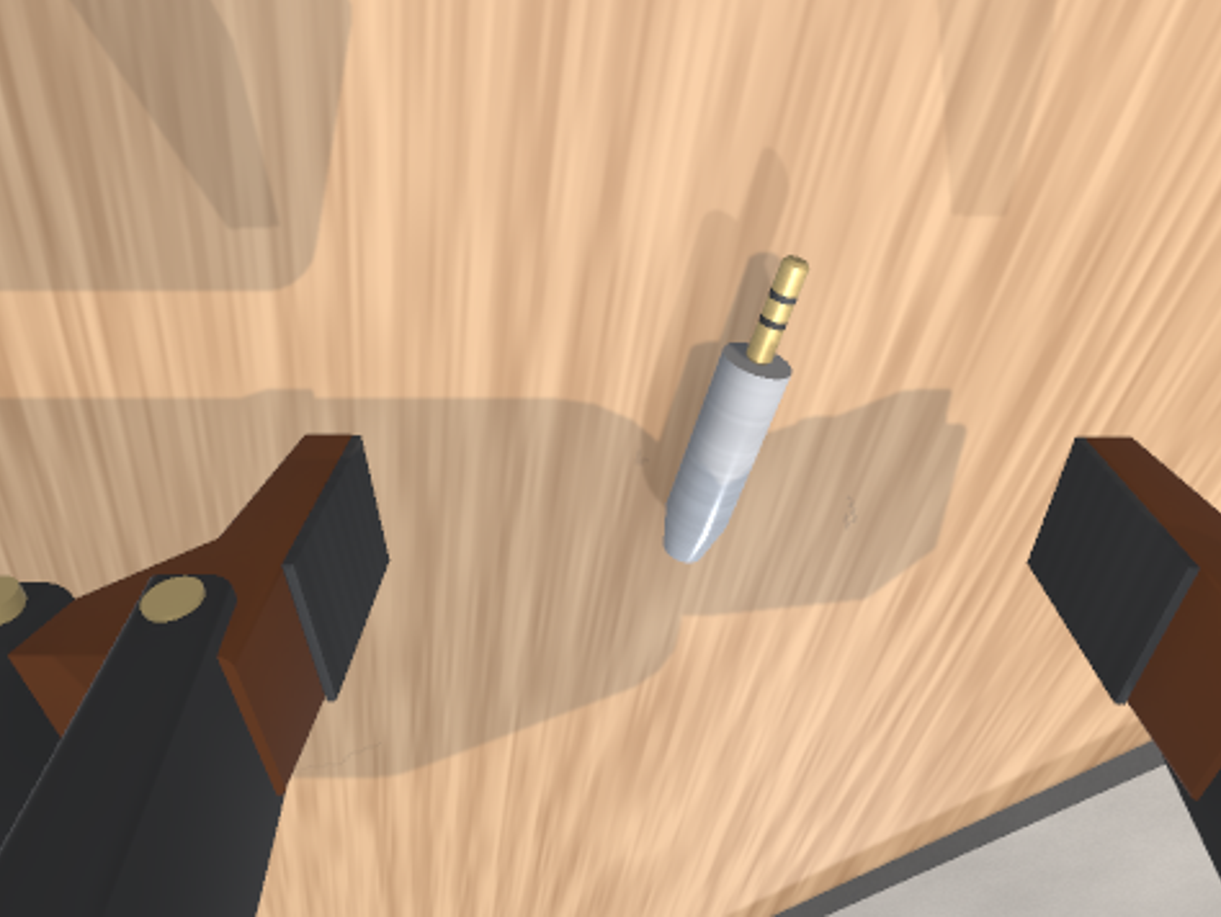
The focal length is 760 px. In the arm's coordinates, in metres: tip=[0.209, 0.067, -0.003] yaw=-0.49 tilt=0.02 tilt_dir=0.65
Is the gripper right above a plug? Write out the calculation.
Plug: pixel (732, 423)
Going straight down, the gripper lands at: (703, 445)
Offset right in the picture ≈ 0.003 m
Offset up in the picture ≈ 0.004 m
Picture right, in the arm's axes = (cos(yaw), sin(yaw)) = (cos(-0.49), sin(-0.49)) = (0.882, -0.471)
Picture up, in the arm's axes = (-sin(yaw), cos(yaw)) = (0.471, 0.882)
Move = offset right × picture right + offset up × picture up = 0.003 × (0.882, -0.471) + 0.004 × (0.471, 0.882) = (0.005, 0.002) m
New position = tip + move = (0.209, 0.067) + (0.005, 0.002) = (0.214, 0.069) m
Distance to move = √(0.005² + 0.002²) = 0.005 m
Lined up (within 0.02 m)? 0.005 < 0.02, so yes
